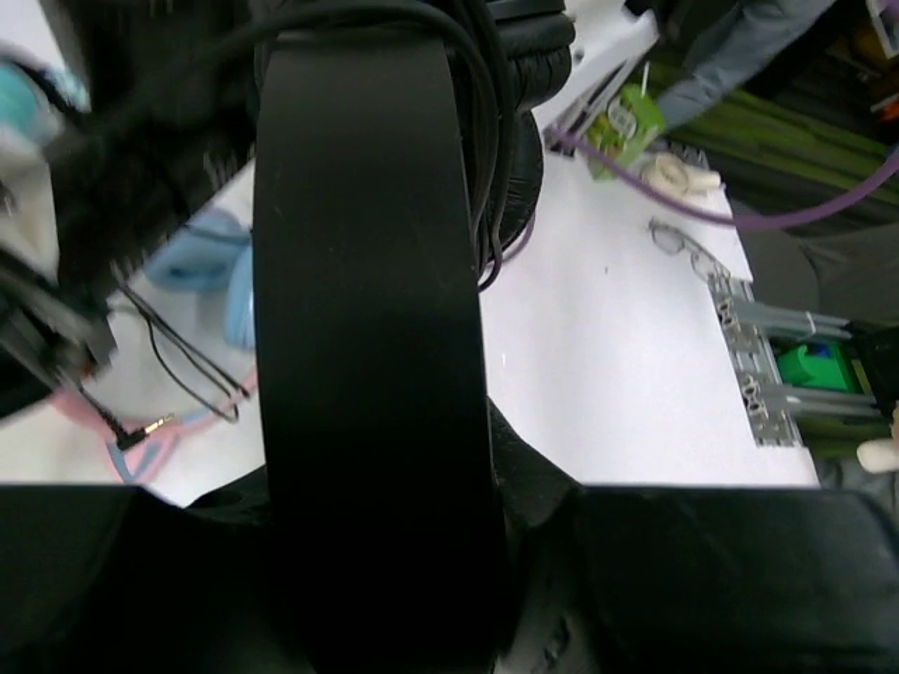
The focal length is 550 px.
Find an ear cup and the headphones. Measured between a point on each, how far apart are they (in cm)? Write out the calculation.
Ear cup: pixel (239, 309), depth ≈ 43.0 cm
Headphones: pixel (207, 259), depth ≈ 44.4 cm
Difference in the image plane ≈ 5.3 cm
Depth difference = 44.4 − 43.0 = 1.4 cm
Distance = √(difference in the image plane² + depth difference²) = √(5.3² + 1.4²) = 5.5 cm
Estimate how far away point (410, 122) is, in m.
0.07
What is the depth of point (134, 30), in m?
0.16
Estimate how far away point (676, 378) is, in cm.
65.9
